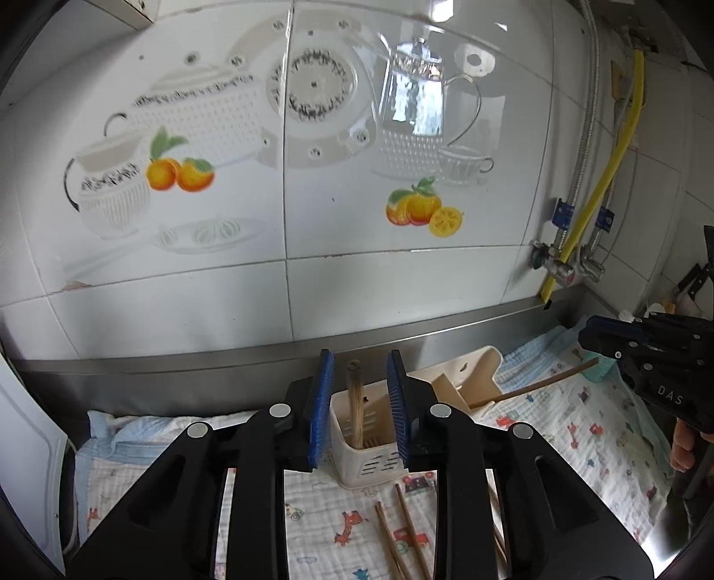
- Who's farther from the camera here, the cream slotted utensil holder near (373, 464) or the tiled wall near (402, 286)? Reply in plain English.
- Probably the tiled wall.
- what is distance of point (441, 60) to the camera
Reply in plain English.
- 18.9 centimeters or so.
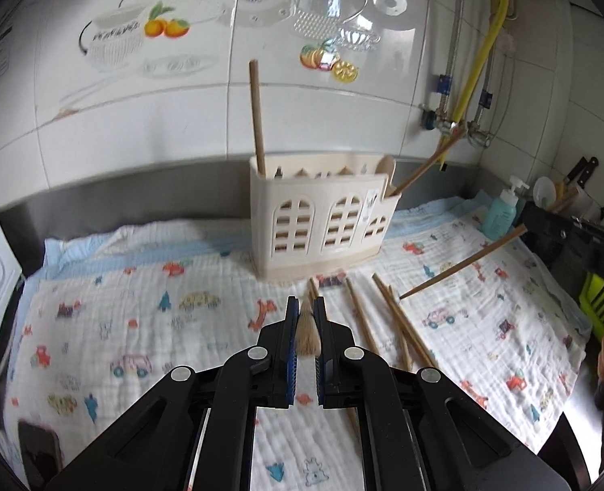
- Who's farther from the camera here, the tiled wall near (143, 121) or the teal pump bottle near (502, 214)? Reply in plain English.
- Probably the teal pump bottle.
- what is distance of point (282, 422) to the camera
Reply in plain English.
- 18.0 centimeters or so.
